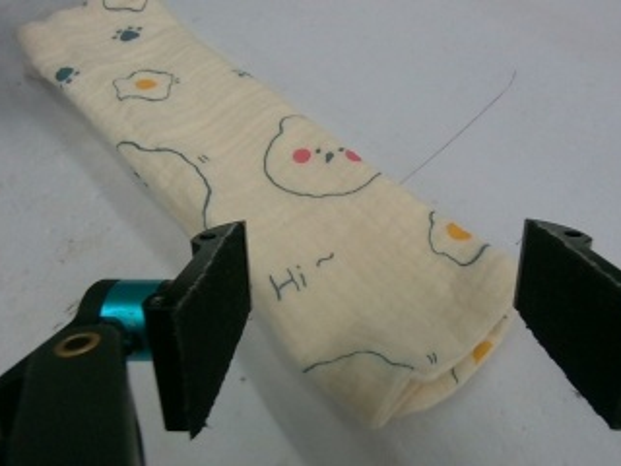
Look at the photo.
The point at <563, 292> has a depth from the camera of 0.082m.
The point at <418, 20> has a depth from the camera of 0.248m.
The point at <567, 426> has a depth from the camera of 0.129m.
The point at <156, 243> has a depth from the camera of 0.195m.
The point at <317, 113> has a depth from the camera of 0.221m.
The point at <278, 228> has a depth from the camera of 0.160m.
